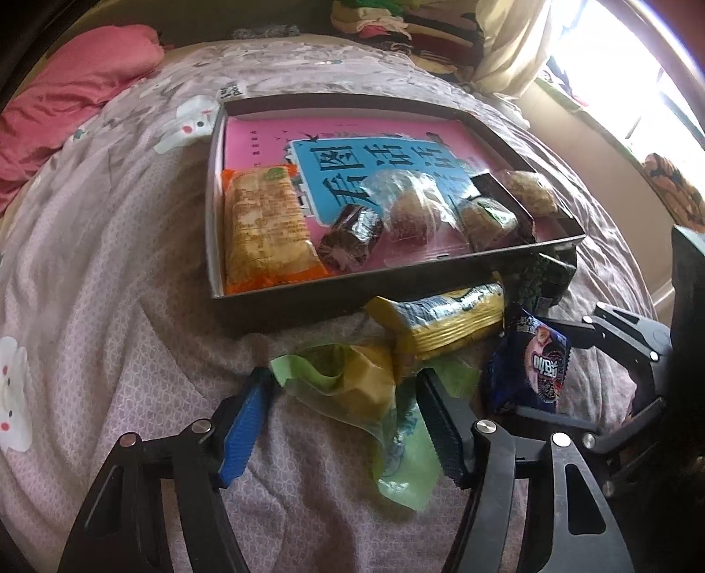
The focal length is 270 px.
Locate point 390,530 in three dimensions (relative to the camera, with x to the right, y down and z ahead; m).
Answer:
(0.019, 0.102, 0.089)

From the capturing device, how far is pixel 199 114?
0.225 m

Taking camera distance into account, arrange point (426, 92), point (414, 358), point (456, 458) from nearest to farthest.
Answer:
point (456, 458) → point (414, 358) → point (426, 92)

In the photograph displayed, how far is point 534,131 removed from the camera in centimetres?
114.6

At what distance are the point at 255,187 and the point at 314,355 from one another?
9.8cm

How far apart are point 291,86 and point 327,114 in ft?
0.531

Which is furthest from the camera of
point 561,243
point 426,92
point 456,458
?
point 426,92

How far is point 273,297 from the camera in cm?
10.4

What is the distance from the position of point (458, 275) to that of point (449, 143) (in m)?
0.211

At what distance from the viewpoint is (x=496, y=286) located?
14.0 centimetres

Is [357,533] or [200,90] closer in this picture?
[357,533]

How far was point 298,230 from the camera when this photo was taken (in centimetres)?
12.7

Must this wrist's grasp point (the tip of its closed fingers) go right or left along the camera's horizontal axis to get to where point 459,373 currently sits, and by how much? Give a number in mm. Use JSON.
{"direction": "right", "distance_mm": 58}

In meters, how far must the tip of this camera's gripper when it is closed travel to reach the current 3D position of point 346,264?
0.053

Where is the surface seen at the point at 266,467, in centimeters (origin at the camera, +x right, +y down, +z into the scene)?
(-3.1, 6.4, 8.9)

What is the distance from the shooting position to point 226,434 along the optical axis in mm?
69

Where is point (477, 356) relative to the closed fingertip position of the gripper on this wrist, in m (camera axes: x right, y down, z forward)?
(0.072, -0.005, 0.005)

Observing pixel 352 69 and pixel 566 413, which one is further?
pixel 352 69

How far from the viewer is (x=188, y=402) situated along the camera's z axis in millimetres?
96

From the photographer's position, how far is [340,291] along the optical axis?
0.115 meters

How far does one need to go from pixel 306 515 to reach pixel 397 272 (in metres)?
0.112

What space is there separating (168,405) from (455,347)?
0.424ft

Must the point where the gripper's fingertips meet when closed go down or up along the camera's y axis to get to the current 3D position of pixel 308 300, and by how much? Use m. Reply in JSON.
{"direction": "up", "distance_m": 0.035}

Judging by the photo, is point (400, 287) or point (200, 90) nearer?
point (400, 287)

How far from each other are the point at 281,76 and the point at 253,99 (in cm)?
24.2

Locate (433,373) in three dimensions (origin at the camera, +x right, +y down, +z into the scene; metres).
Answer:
(0.035, 0.029, 0.105)

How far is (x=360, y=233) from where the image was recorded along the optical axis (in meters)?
0.131
